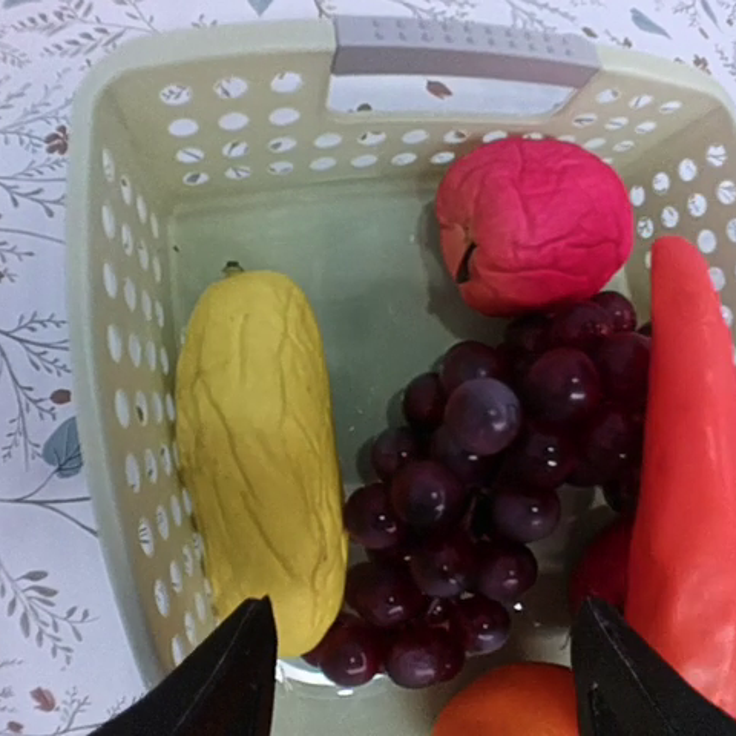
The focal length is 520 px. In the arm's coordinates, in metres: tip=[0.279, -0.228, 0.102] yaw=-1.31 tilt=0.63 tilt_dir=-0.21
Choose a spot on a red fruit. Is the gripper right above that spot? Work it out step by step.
Red fruit: pixel (532, 223)
Spot straight below the gripper: (364, 555)
Error right in the image ≈ 0.043 m
Error up in the image ≈ 0.096 m
Image right, in the arm's axes = (cos(yaw), sin(yaw)) = (cos(-1.31), sin(-1.31)) = (0.258, -0.966)
Image up, in the arm's axes = (-sin(yaw), cos(yaw)) = (0.966, 0.258)
Move = error right · image right + error up · image up = 0.043 · (0.258, -0.966) + 0.096 · (0.966, 0.258) = (0.104, -0.017) m
Goal = tip + move = (0.279, -0.228) + (0.104, -0.017) = (0.383, -0.245) m
Distance to move = √(0.104² + (-0.017)²) = 0.105 m
Lined up (within 0.02 m)? 0.105 ≥ 0.02, so no
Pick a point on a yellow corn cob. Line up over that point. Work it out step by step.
Yellow corn cob: pixel (252, 462)
Spot straight below the gripper: (364, 555)
Error right in the image ≈ -0.033 m
Error up in the image ≈ 0.029 m
Image right, in the arm's axes = (cos(yaw), sin(yaw)) = (cos(-1.31), sin(-1.31)) = (0.258, -0.966)
Image up, in the arm's axes = (-sin(yaw), cos(yaw)) = (0.966, 0.258)
Move = error right · image right + error up · image up = -0.033 · (0.258, -0.966) + 0.029 · (0.966, 0.258) = (0.019, 0.039) m
Goal = tip + move = (0.279, -0.228) + (0.019, 0.039) = (0.298, -0.189) m
Distance to move = √(0.019² + 0.039²) = 0.043 m
Lined up before moving (within 0.02 m)? 0.043 ≥ 0.02, so no
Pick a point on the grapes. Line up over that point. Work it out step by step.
Grapes: pixel (482, 506)
Spot straight below the gripper: (364, 555)
Error right in the image ≈ 0.033 m
Error up in the image ≈ 0.015 m
Image right, in the arm's axes = (cos(yaw), sin(yaw)) = (cos(-1.31), sin(-1.31)) = (0.258, -0.966)
Image up, in the arm's axes = (-sin(yaw), cos(yaw)) = (0.966, 0.258)
Move = error right · image right + error up · image up = 0.033 · (0.258, -0.966) + 0.015 · (0.966, 0.258) = (0.023, -0.028) m
Goal = tip + move = (0.279, -0.228) + (0.023, -0.028) = (0.302, -0.256) m
Distance to move = √(0.023² + (-0.028)²) = 0.036 m
Lined up before moving (within 0.02 m)? 0.036 ≥ 0.02, so no
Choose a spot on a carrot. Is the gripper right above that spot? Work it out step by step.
Carrot: pixel (689, 491)
Spot straight below the gripper: (364, 555)
Error right in the image ≈ 0.061 m
Error up in the image ≈ 0.023 m
Image right, in the arm's axes = (cos(yaw), sin(yaw)) = (cos(-1.31), sin(-1.31)) = (0.258, -0.966)
Image up, in the arm's axes = (-sin(yaw), cos(yaw)) = (0.966, 0.258)
Move = error right · image right + error up · image up = 0.061 · (0.258, -0.966) + 0.023 · (0.966, 0.258) = (0.038, -0.053) m
Goal = tip + move = (0.279, -0.228) + (0.038, -0.053) = (0.317, -0.281) m
Distance to move = √(0.038² + (-0.053)²) = 0.065 m
Lined up (within 0.02 m)? 0.065 ≥ 0.02, so no
